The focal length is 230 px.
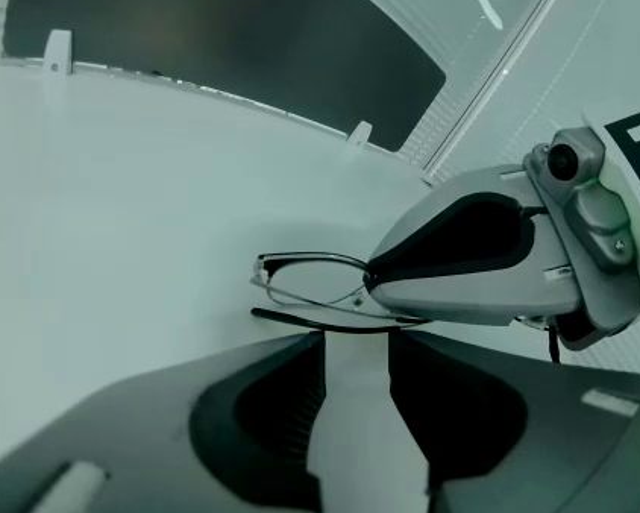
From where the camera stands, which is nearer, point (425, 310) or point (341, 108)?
point (425, 310)

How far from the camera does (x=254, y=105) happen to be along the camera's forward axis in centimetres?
34.1

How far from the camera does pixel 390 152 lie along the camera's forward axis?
21.59 inches

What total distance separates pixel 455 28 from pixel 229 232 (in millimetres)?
683

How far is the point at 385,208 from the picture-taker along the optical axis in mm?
305

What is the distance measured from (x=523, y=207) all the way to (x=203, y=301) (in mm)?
175

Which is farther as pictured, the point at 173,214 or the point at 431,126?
the point at 431,126

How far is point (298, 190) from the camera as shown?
232mm

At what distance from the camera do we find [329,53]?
30.3cm

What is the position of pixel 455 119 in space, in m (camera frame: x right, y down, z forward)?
(0.436, -0.446, 0.578)

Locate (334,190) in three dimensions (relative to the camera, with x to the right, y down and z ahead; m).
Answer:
(0.016, -0.080, 0.271)

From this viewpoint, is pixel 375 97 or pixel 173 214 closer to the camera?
pixel 173 214

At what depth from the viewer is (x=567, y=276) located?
0.06 meters

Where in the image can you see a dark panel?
(207, 3)

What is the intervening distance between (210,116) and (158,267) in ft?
0.78

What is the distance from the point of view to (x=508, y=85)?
45.3 centimetres

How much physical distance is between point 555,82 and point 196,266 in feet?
3.07

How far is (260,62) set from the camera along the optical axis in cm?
28.5
